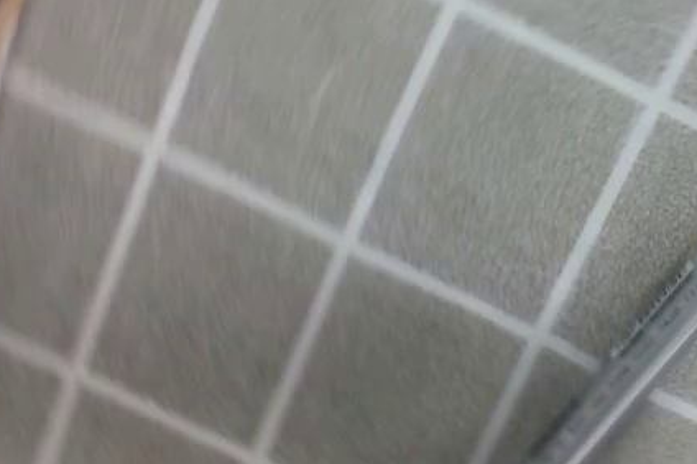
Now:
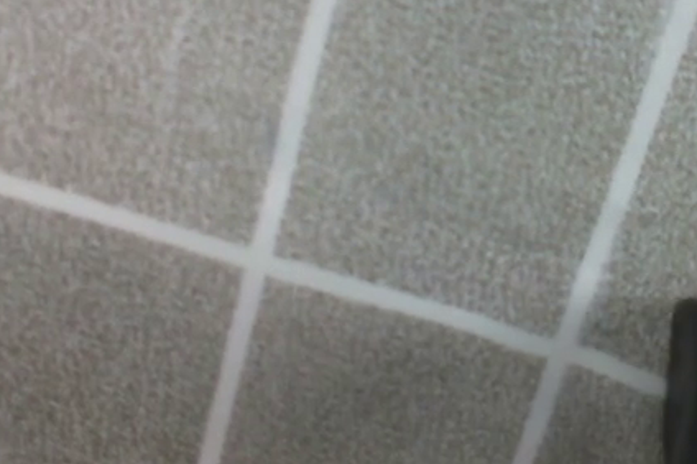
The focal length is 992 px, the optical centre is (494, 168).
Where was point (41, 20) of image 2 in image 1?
[239, 67]
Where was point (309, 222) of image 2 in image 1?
[384, 224]
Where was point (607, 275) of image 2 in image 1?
[575, 288]
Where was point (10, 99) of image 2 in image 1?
[207, 112]
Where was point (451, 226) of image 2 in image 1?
[476, 240]
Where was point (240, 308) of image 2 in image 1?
[328, 274]
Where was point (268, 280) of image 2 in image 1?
[350, 258]
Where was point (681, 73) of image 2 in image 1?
[639, 160]
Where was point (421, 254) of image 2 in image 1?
[454, 256]
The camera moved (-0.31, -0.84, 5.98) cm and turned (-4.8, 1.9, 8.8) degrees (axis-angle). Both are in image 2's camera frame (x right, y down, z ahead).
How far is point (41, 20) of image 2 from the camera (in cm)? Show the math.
Match in image 1: (239, 67)
Lens distortion: small
With the camera's turn undone = (239, 67) rotated by (4.8, -1.9, -8.8) degrees = (182, 25)
Disparity in x = 182 - 41 = 141 px
Pixels from centre = 182 - 494 = -312 px
Depth = (focal length × move right - pixels from centre × move ahead) / disparity = (992 × (-0.31) - (-312) × 5.98) / 141 = (-307.52 - (-1865.76)) / 141 = 1558.24 / 141 = 11.1 cm
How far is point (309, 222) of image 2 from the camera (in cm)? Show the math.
Match in image 1: (384, 224)
Lens distortion: small
With the camera's turn undone = (384, 224) rotated by (4.8, -1.9, -8.8) degrees = (354, 160)
Disparity in y = 160 - 222 = -62 px
Pixels from centre = 160 - 168 = -8 px
Depth = (focal length × move down - pixels from centre × move ahead) / disparity = (992 × (-0.84) - (-8) × 5.98) / (-62) = (-833.28 - (-47.84)) / (-62) = -785.44 / (-62) = 12.7 cm
